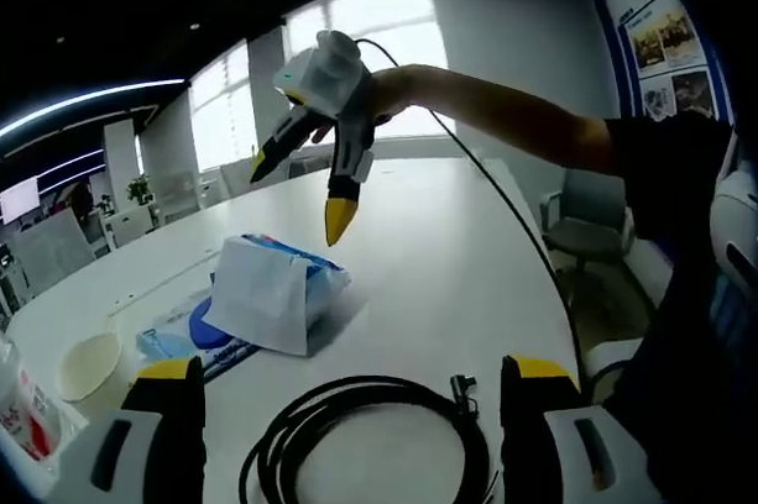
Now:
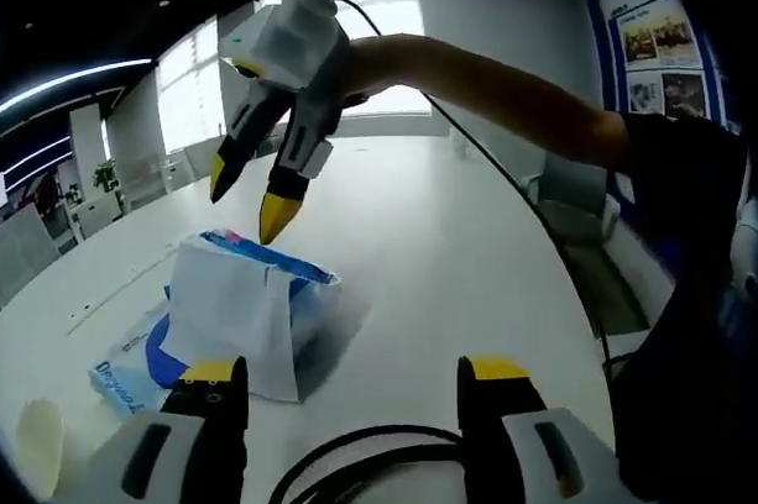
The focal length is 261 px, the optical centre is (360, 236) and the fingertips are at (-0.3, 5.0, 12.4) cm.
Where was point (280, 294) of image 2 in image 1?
[299, 276]
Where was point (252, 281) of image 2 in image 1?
[281, 265]
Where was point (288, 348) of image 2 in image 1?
[302, 316]
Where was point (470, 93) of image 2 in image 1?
[471, 111]
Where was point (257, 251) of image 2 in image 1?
[286, 249]
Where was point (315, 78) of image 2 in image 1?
[346, 106]
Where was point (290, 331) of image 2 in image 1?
[305, 302]
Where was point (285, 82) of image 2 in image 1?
[323, 108]
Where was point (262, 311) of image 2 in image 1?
[284, 289]
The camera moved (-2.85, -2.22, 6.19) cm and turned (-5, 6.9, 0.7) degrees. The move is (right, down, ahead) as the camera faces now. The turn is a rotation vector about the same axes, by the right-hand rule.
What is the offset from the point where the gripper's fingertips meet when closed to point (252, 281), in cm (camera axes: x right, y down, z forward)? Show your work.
Match in image 1: (281, 265)
Lens distortion: small
Corrected for the turn = (281, 265) rotated by (5, -6.9, -0.7) degrees = (246, 244)
Parallax in y = 244 − 281 = -37 px
Pixels from centre = 244 − 236 = 8 px
Depth = (focal length × move down − pixels from centre × move ahead) / parallax = (261 × (-2.22) − 8 × 6.19) / (-37) = (-579.42 − 49.52) / (-37) = -628.94 / (-37) = 17.0 cm
Right of the camera ≈ -7.5 cm
Down from the camera ≈ 3.1 cm
From the fingertips = (right, down, depth) − fingertips = (-7.5, 3.1, 17.0) − (-0.3, 5.0, 12.4) = (-7.2, -1.9, 4.6) cm
Between the fingers? no
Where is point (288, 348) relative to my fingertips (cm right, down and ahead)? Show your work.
Match in image 1: (302, 316)
Lens distortion: too large to triangulate
Depth ≈ 14.2 cm
Right of the camera ≈ -4.3 cm
Down from the camera ≈ 6.7 cm
From the fingertips = (right, down, depth) − fingertips = (-4.3, 6.7, 14.2) − (-0.3, 5.0, 12.4) = (-4.0, 1.7, 1.8) cm
Between the fingers? no
